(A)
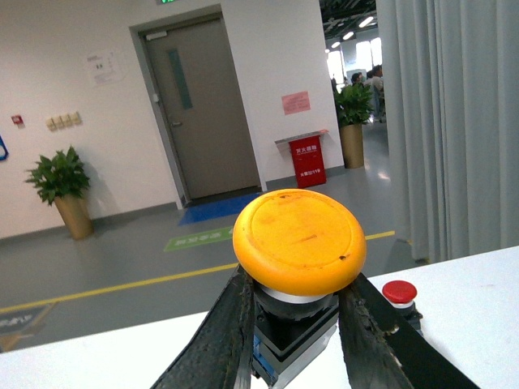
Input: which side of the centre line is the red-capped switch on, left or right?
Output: Right.
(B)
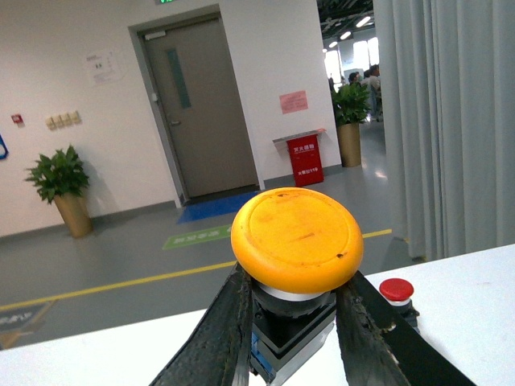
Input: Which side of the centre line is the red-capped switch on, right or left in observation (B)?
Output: Right.
